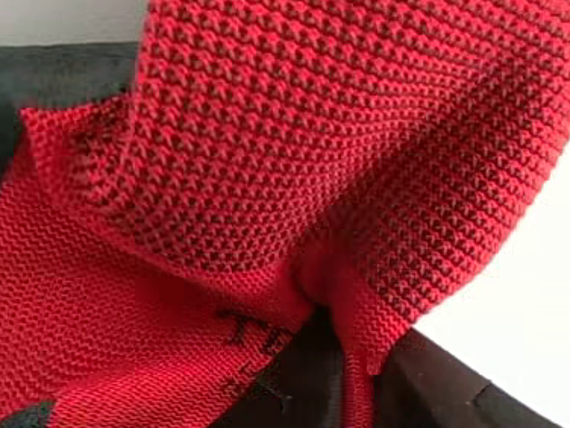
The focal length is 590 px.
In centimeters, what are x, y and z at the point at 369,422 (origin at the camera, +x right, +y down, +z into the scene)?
(1.3, 3.3, 9.3)

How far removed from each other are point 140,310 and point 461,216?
6.0 cm

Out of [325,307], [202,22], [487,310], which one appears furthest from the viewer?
[487,310]

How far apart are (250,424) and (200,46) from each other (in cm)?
4.7

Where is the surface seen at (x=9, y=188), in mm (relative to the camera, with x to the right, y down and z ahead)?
(-45, -4, 98)

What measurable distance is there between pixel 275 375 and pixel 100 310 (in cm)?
4.5

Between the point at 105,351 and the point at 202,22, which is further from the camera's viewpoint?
the point at 105,351

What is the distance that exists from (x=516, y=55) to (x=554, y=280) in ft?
0.37

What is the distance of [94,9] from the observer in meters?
0.10

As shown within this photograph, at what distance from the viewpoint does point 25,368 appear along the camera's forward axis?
0.11 m

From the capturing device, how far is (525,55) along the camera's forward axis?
0.08 meters

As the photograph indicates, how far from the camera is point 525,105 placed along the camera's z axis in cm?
8.4

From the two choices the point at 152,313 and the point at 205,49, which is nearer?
the point at 205,49

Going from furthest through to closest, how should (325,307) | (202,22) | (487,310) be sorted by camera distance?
1. (487,310)
2. (325,307)
3. (202,22)

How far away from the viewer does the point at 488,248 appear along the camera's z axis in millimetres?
88

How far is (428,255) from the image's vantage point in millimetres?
89

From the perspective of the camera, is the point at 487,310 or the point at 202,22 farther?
the point at 487,310

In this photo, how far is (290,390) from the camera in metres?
0.07

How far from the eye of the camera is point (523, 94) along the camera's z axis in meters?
0.08

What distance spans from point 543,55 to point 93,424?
10.1 cm

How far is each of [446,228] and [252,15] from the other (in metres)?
0.04

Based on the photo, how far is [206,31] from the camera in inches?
2.99

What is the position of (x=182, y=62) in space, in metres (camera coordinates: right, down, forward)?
(-0.013, -0.019, 0.077)
